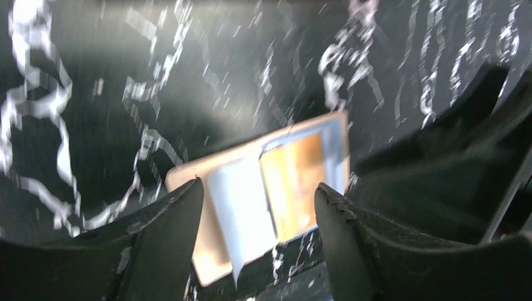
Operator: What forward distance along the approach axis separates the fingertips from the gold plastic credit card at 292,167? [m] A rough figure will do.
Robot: 0.05 metres ahead.
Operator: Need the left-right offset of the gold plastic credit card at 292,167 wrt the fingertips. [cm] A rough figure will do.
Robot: Close to 3 centimetres right.
